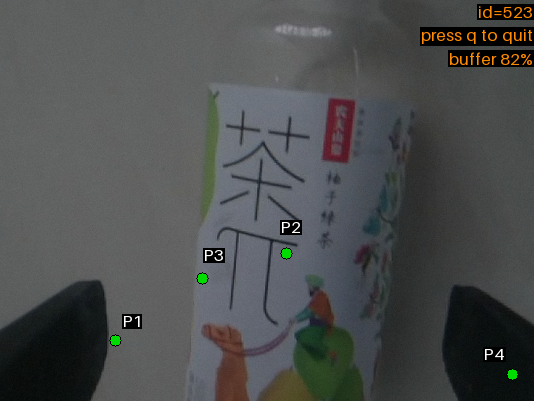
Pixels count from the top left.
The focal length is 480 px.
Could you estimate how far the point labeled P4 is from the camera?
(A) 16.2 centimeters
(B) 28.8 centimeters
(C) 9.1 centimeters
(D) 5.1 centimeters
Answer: (C) 9.1 centimeters
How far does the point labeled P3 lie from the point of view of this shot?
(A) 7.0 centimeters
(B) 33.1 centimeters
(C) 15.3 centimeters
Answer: (C) 15.3 centimeters
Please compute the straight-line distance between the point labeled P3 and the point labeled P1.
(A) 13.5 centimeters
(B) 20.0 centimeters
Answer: (A) 13.5 centimeters
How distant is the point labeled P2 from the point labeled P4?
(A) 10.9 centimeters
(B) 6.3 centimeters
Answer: (B) 6.3 centimeters
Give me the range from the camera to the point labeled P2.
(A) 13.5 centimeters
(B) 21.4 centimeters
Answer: (A) 13.5 centimeters
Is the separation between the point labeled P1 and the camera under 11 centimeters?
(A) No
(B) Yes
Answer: (A) No
